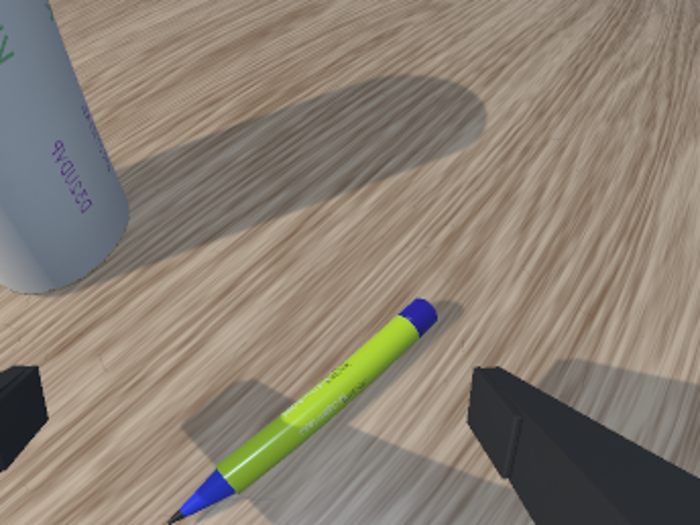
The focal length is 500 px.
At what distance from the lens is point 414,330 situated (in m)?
0.14

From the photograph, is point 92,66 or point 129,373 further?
point 92,66

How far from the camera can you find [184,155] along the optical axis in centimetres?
21.6

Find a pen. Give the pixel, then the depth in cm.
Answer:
[312, 410], 12.7 cm

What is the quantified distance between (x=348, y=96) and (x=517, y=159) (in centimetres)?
9.1

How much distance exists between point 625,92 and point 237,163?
8.39 inches

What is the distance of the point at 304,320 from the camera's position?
0.16 meters

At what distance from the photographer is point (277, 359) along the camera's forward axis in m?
0.15

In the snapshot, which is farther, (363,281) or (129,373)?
(363,281)

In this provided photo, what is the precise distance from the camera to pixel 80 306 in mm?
161

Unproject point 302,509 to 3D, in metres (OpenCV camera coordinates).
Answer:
(-0.011, 0.064, 0.118)

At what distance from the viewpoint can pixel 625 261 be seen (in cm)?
16.5

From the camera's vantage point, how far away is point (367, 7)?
0.32m

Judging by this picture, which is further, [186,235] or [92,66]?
[92,66]

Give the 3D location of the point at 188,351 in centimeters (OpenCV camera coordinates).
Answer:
(-5.0, 2.9, 15.0)

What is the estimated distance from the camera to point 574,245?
171 millimetres

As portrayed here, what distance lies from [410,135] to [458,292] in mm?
87

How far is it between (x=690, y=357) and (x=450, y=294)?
8.7 centimetres
